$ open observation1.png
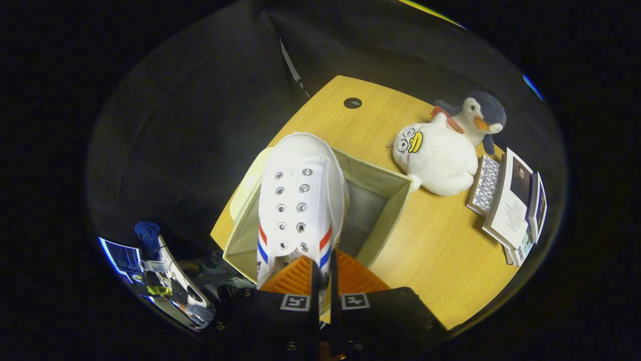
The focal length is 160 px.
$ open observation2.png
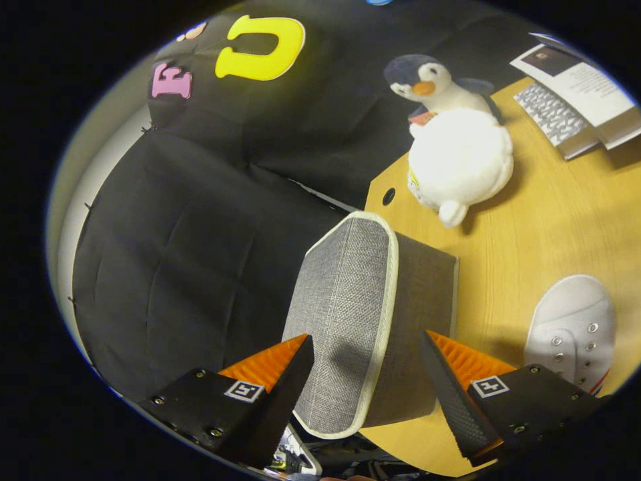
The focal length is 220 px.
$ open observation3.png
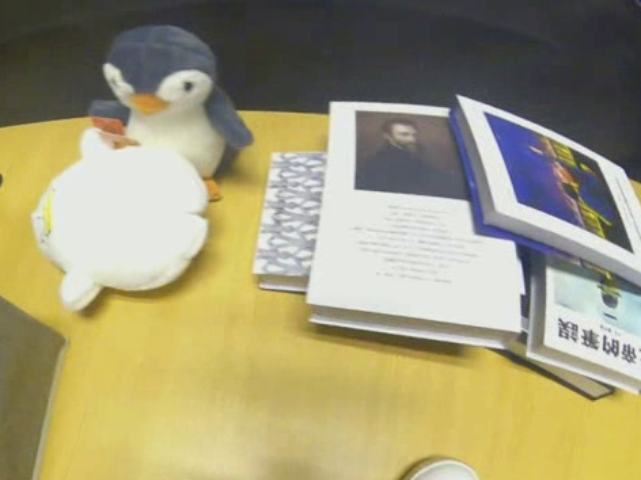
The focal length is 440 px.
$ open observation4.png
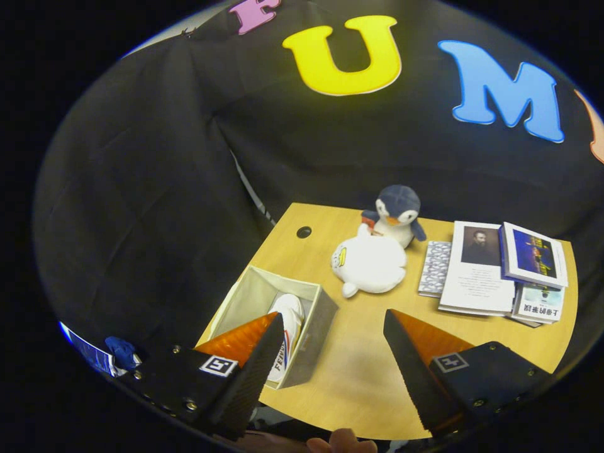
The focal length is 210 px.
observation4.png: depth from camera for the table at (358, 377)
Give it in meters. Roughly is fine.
0.32
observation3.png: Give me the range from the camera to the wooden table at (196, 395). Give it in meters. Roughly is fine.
0.36
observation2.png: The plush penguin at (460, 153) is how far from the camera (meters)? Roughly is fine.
0.20
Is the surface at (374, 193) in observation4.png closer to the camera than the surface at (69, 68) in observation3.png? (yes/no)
no
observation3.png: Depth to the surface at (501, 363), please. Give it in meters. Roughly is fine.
0.39
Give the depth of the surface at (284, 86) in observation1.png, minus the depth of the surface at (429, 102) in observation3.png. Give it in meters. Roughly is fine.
0.12
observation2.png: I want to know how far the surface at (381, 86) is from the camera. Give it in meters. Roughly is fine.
0.40
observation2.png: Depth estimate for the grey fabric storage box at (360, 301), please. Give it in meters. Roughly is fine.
0.17
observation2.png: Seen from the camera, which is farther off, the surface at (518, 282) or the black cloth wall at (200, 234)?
black cloth wall at (200, 234)
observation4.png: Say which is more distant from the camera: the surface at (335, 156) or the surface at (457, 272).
surface at (335, 156)
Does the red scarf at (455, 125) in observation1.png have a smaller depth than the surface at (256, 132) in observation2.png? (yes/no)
yes
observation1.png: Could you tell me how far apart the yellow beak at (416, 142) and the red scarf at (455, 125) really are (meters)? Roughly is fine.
0.11
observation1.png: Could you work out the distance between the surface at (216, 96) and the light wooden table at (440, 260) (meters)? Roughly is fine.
0.95
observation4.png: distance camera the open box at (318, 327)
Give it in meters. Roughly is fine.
0.37
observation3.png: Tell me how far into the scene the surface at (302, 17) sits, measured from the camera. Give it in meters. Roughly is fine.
0.48
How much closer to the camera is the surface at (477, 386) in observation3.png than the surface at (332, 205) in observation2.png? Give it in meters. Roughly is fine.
0.69
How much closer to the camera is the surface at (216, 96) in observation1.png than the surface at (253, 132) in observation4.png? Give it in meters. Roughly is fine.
0.28
